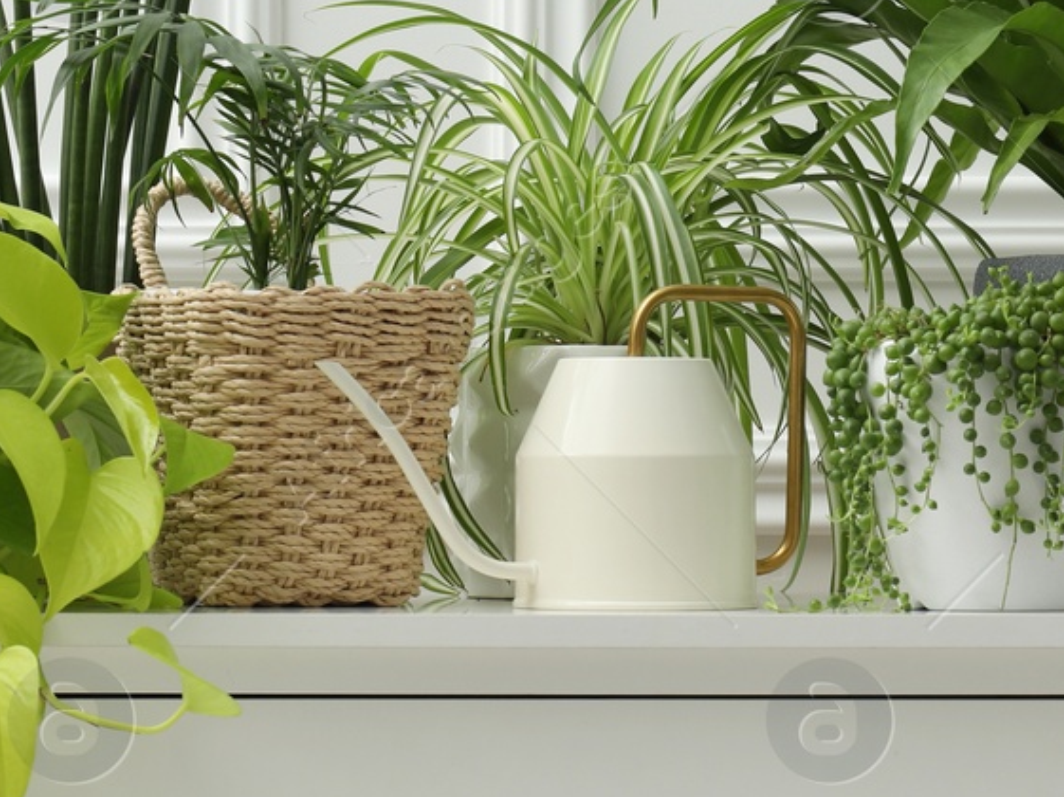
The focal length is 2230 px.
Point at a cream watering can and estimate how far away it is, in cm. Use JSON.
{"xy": [632, 475], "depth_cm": 115.1}
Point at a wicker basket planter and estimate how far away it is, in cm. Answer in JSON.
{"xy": [294, 429], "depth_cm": 114.8}
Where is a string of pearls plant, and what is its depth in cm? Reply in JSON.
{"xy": [1002, 433], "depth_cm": 112.0}
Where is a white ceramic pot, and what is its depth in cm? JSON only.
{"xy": [987, 555], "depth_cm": 112.1}
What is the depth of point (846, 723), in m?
1.094
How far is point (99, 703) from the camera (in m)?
1.090
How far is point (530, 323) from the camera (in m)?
1.296
